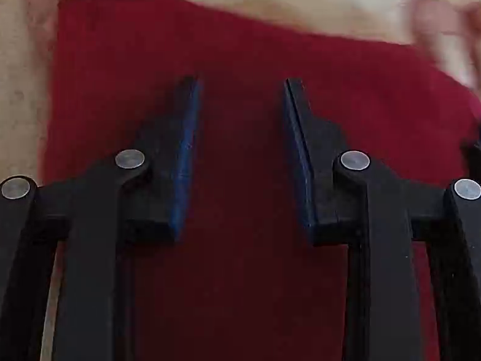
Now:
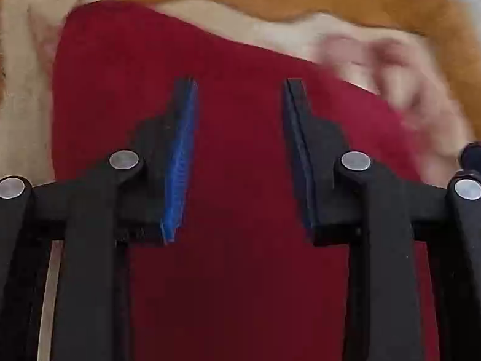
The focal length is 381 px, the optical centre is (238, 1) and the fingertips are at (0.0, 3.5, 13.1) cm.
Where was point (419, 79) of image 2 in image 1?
out of view
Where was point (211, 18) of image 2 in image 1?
out of view
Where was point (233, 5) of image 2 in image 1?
out of view
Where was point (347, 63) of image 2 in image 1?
[439, 32]
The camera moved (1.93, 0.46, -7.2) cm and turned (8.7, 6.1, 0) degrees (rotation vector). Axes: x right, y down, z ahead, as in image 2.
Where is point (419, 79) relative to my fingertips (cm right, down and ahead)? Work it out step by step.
Same point in image 1: out of view, so can't triangulate
Estimated depth ≈ 32.6 cm
Right of the camera ≈ 17.1 cm
Down from the camera ≈ 7.4 cm
Offset = (right, down, depth) - fingertips = (17.1, 7.4, 32.6) - (0.0, 3.5, 13.1) = (17.1, 3.9, 19.5) cm
Between the fingers? no
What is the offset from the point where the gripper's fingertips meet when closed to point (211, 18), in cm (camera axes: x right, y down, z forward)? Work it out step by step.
Same point in image 1: out of view, so can't triangulate
Estimated depth ≈ 27.3 cm
Right of the camera = (x - centre x) · depth / focal length = (211 - 238) · 27.3 / 381 = -1.9 cm
Down from the camera = (y - centre y) · depth / focal length = (18 - 1) · 27.3 / 381 = 1.2 cm
Offset = (right, down, depth) - fingertips = (-1.9, 1.2, 27.3) - (0.0, 3.5, 13.1) = (-1.9, -2.3, 14.2) cm
Between the fingers? no
